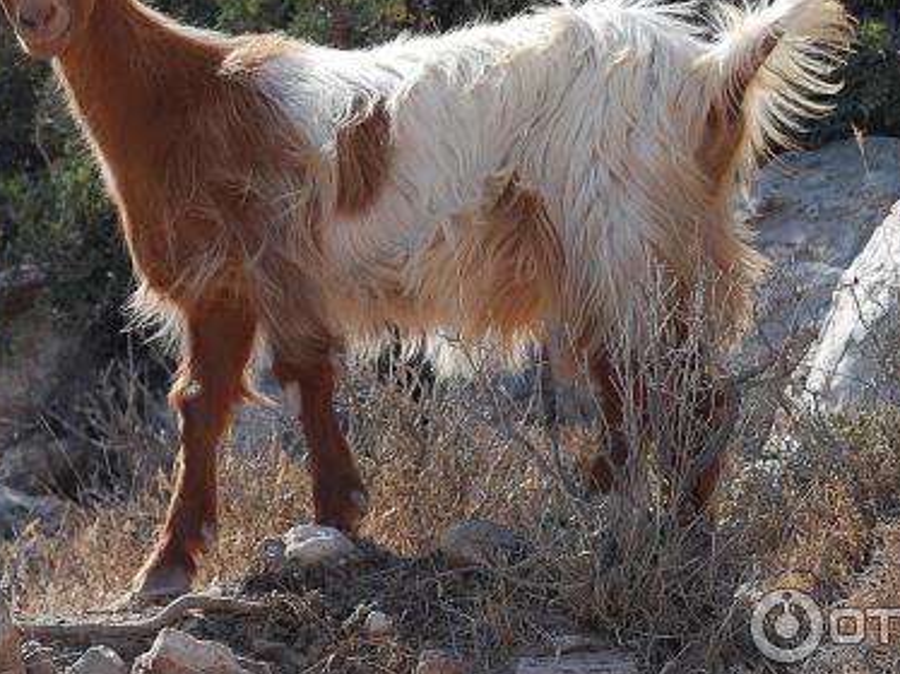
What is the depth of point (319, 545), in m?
6.012
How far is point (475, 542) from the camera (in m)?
5.930
